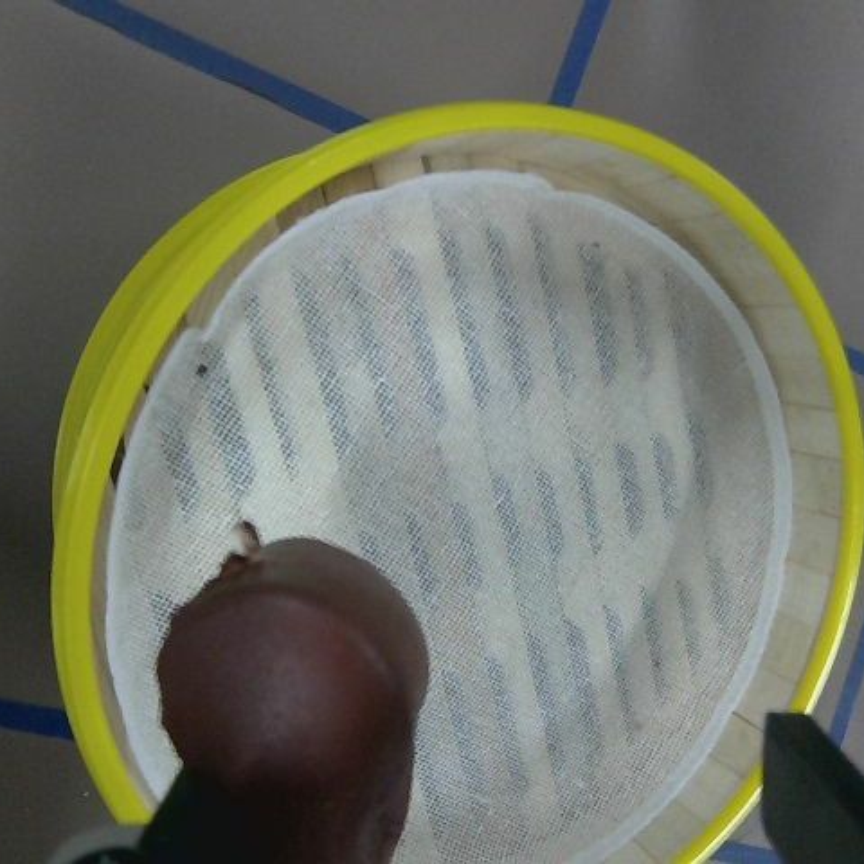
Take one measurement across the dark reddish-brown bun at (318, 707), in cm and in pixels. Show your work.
Actual span ≈ 3.8 cm
Endpoints: (161, 690), (417, 718)
Span in pixels = √((417 - 161)² + (718 - 690)²) = 258 px
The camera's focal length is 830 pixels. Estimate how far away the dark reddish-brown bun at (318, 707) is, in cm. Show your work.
Depth = focal length · actual span / span in pixels = 830 · 3.8 / 258 = 12.2 cm
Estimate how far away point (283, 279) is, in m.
0.20
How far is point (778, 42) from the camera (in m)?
0.37
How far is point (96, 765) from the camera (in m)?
0.18
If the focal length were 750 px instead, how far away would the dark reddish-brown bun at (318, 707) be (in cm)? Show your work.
Depth = focal length · actual span / span in pixels = 750 · 3.8 / 258 = 11.0 cm
